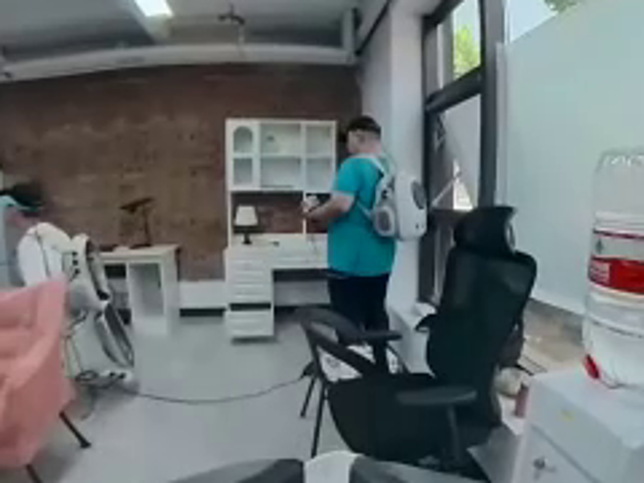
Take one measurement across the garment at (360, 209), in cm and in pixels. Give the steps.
Physical size ≈ 74.3 cm
Opposite edges: (360, 156), (360, 275)
Apparent size = 275 - 156 = 119 px
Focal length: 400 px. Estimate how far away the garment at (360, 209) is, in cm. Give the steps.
Depth = focal length * physical size / apparent size = 400 * 74.3 / 119 = 249.7 cm
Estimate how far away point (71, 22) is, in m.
3.227
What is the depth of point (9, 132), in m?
3.689
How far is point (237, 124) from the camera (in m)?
3.889
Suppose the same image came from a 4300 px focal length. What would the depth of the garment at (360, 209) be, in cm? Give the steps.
Depth = focal length * physical size / apparent size = 4300 * 74.3 / 119 = 2684.8 cm
